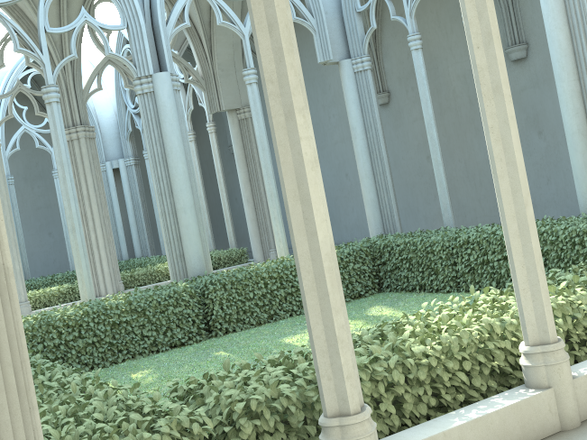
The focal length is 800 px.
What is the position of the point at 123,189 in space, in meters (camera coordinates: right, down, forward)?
(-5.48, -0.97, 25.59)

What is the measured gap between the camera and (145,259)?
22144 mm

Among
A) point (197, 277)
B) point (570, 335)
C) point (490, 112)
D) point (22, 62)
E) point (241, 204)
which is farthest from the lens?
point (241, 204)

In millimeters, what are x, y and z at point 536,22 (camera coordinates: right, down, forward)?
(4830, -3927, 15920)

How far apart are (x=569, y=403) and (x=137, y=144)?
27.3 m

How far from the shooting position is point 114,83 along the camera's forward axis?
26328mm

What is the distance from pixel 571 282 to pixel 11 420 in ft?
12.7

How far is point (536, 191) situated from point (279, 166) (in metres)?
14.1

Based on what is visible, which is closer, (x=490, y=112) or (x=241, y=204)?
(x=490, y=112)

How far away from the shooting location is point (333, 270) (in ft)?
11.7

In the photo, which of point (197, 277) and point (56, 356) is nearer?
point (56, 356)

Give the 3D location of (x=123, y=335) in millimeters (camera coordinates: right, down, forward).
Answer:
(-2281, 1556, 10760)

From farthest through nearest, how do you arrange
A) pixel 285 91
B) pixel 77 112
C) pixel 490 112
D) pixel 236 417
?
pixel 77 112 > pixel 490 112 > pixel 236 417 > pixel 285 91

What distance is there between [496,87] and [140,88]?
28.7ft

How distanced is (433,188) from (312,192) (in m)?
16.2

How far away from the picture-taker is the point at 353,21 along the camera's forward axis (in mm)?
14014

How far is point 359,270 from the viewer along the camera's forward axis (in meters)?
12.8

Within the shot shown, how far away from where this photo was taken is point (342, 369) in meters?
3.54

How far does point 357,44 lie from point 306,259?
36.1ft

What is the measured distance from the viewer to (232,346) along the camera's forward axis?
1035 centimetres

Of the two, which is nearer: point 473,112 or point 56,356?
point 56,356

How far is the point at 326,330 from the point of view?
356 centimetres

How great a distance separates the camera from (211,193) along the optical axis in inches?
1182
